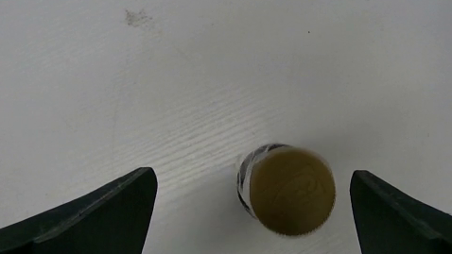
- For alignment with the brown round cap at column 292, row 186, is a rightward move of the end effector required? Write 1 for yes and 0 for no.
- 1
